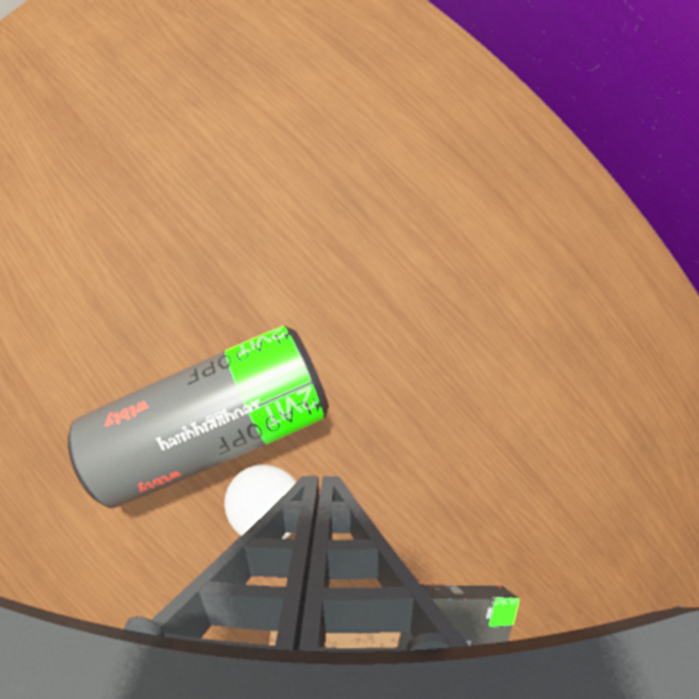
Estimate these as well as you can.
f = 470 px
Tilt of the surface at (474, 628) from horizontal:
0 degrees
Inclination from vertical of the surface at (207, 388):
66 degrees
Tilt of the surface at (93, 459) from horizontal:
2 degrees
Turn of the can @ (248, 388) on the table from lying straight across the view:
24 degrees
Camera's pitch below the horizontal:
79 degrees
